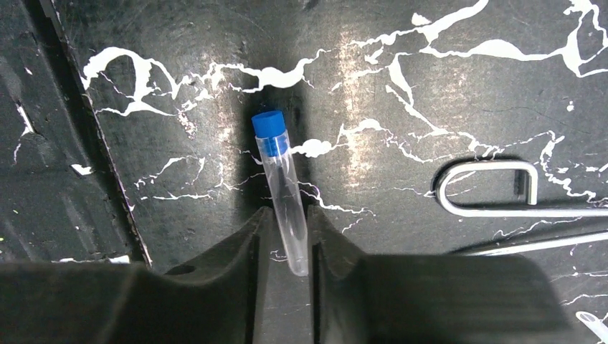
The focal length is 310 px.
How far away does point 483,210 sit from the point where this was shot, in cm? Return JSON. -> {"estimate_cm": 15.7}
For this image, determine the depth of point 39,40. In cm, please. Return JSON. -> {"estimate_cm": 11.8}
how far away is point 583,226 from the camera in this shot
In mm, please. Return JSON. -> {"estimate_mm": 166}
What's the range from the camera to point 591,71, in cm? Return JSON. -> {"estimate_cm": 13.4}
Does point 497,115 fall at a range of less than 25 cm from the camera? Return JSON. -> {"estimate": true}
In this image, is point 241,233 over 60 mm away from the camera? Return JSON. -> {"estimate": true}
